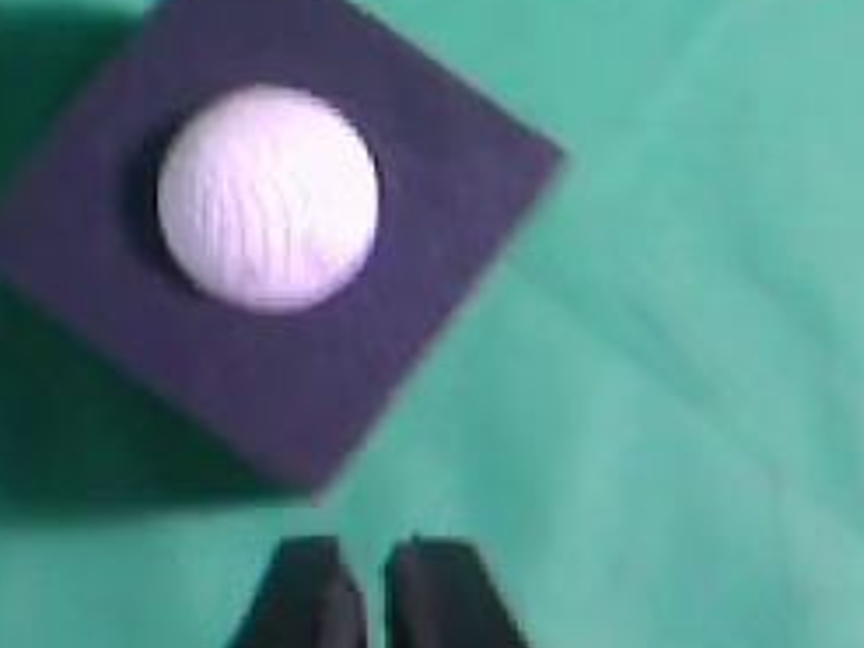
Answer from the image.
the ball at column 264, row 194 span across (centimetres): 4
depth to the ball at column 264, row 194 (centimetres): 31
